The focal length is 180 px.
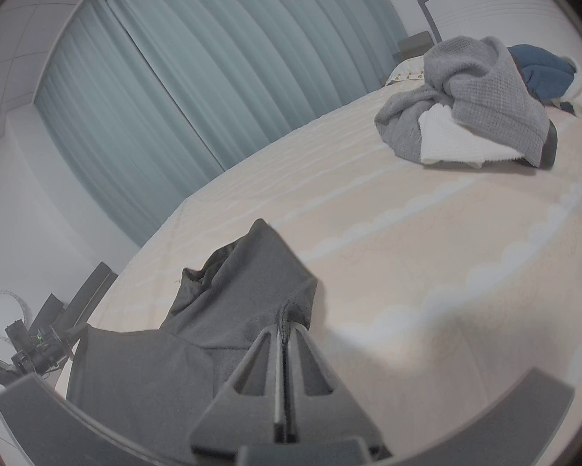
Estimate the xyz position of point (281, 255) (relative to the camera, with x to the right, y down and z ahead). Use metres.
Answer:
(-0.008, 0.020, 0.162)

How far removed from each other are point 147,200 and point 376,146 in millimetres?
2046

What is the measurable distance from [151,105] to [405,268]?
5.760 ft

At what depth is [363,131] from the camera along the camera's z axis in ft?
1.104

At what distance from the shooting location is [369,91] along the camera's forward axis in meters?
1.030

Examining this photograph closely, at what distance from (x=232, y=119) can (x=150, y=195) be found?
3.731 ft

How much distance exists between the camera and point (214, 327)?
13.7 centimetres

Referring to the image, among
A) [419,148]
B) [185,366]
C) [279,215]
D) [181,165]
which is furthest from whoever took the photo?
[181,165]

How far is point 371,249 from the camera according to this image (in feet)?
0.420

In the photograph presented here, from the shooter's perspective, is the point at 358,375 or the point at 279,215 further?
the point at 279,215

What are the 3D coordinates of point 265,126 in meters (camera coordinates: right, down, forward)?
(-0.172, -0.739, 1.134)

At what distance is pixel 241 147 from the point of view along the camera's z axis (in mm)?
1216

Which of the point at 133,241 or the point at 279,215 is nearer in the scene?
the point at 279,215

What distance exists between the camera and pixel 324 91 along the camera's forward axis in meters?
1.018

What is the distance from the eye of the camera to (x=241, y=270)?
176mm

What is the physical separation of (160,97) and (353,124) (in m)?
1.449

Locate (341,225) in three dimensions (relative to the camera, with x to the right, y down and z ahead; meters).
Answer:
(0.047, -0.007, 0.162)

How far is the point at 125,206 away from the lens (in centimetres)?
152.8

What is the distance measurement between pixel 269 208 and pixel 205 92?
50.25 inches

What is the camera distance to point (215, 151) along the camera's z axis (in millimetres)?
1220

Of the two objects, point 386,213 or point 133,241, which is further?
point 133,241

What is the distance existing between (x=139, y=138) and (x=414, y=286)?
1.904 meters

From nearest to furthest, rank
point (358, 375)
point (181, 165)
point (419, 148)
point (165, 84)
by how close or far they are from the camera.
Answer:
point (358, 375)
point (419, 148)
point (165, 84)
point (181, 165)
